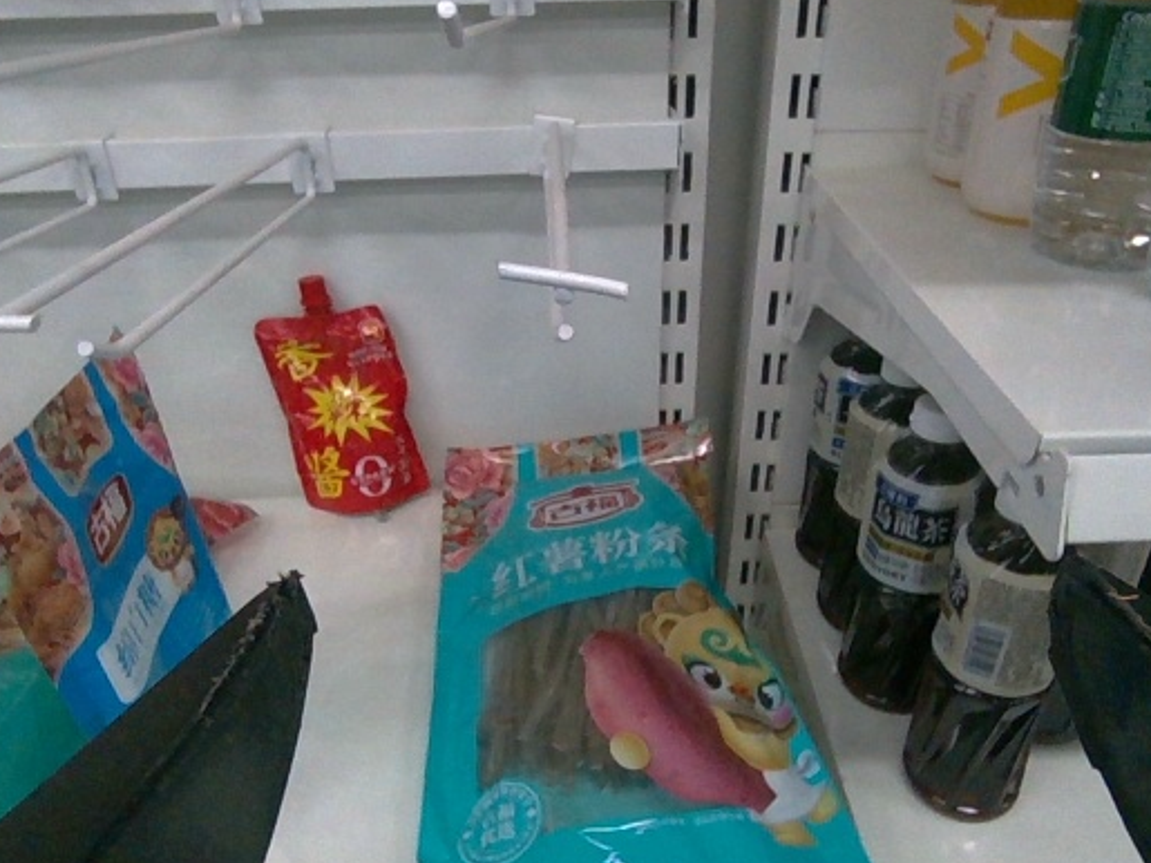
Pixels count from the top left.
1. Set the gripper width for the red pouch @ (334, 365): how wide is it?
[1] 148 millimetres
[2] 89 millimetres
[2] 89 millimetres
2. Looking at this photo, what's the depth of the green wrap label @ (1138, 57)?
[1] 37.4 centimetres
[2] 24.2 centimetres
[1] 37.4 centimetres
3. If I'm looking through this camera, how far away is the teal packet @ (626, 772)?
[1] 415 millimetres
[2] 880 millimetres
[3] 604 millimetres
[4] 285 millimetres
[1] 415 millimetres
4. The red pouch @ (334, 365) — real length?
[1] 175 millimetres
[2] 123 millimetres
[1] 175 millimetres
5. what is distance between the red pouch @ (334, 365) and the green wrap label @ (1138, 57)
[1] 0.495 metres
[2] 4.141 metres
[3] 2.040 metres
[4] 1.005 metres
[1] 0.495 metres
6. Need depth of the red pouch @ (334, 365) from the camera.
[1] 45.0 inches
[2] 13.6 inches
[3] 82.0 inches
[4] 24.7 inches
[4] 24.7 inches
